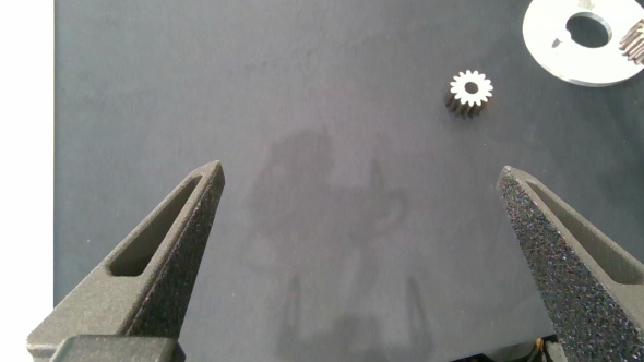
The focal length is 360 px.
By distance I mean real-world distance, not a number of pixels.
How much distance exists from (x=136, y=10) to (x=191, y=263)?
0.463 m

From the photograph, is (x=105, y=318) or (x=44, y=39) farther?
(x=44, y=39)

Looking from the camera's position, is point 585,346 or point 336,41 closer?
point 585,346

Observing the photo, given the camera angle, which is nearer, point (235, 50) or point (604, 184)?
point (604, 184)

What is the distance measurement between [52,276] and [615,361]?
1.410 ft

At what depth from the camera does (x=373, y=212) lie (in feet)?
1.154

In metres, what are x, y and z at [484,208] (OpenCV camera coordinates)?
(0.161, 0.028, 0.346)

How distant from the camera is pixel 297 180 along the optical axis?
36.6 centimetres

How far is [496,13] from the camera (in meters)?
0.416

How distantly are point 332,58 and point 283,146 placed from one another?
0.400ft

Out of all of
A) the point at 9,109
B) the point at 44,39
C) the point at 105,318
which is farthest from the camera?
the point at 44,39

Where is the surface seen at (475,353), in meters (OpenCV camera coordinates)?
(0.137, 0.154, 0.308)

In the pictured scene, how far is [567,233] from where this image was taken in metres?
0.088

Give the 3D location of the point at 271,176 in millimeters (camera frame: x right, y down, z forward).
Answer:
(-52, -5, 370)

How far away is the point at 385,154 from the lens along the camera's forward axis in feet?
1.213

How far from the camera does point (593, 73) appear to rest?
0.379 m

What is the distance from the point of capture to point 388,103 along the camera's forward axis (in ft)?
1.273

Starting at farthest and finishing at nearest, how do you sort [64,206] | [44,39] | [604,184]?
[44,39] → [64,206] → [604,184]

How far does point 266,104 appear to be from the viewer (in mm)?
396

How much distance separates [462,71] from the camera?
0.395m

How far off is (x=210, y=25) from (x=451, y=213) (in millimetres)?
354

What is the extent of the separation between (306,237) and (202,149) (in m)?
0.147

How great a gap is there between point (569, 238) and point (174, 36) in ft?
1.508
